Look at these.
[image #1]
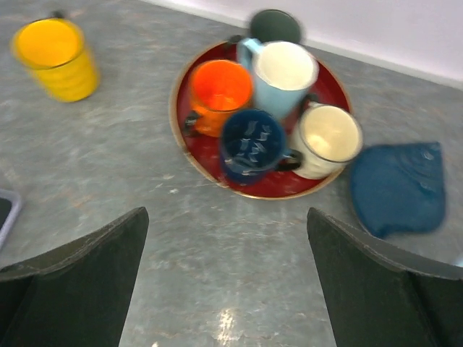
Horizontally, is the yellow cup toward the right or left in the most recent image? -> Left.
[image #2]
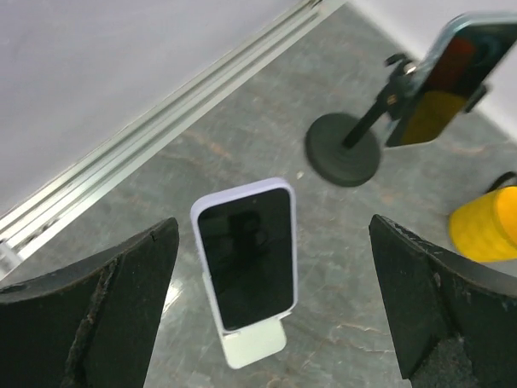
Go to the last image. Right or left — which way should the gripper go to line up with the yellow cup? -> Right.
